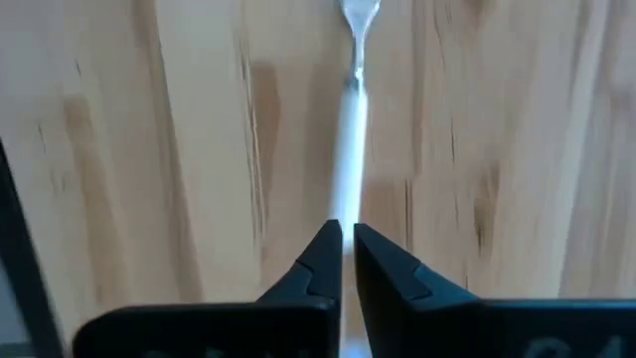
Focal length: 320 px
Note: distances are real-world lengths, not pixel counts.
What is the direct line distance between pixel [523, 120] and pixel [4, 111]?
11 inches
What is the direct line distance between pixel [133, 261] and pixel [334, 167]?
5 inches
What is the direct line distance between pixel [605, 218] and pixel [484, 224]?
3 inches
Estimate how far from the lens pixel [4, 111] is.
7 inches
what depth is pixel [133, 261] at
7 inches
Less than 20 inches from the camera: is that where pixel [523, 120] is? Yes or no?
yes
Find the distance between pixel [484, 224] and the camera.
7 inches
